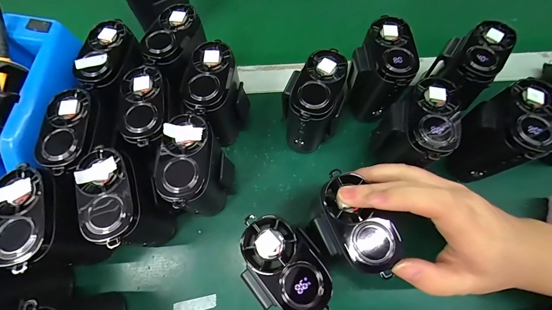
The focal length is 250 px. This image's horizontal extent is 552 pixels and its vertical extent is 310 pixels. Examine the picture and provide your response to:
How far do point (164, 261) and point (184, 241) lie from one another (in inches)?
0.97

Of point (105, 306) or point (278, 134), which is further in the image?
point (278, 134)

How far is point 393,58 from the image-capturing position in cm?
21.9

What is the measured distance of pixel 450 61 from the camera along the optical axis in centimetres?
23.5

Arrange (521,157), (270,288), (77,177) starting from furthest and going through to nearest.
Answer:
1. (521,157)
2. (77,177)
3. (270,288)

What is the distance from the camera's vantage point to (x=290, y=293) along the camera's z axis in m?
0.154

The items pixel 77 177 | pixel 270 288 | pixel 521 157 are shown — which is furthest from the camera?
pixel 521 157

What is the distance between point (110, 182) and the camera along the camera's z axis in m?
0.181

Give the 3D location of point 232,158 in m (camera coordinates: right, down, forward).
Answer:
(-0.047, 0.004, 0.273)

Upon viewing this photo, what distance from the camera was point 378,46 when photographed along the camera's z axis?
0.229 m

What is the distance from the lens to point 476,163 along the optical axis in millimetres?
235

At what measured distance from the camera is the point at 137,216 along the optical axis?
177mm

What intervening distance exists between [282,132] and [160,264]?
0.584 feet

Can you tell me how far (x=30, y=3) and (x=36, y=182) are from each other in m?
1.133

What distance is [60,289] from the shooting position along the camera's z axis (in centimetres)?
20.1

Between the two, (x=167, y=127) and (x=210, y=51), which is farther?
(x=210, y=51)

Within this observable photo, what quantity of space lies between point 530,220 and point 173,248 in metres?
0.299

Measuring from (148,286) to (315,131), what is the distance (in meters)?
0.209

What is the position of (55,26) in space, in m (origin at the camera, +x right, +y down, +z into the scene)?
(-0.192, -0.111, 0.221)

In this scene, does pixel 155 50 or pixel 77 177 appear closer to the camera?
pixel 77 177

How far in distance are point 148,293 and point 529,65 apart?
501 millimetres

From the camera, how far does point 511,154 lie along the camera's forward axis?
201 millimetres

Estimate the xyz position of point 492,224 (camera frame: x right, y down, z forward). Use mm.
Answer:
(134, 43, 158)
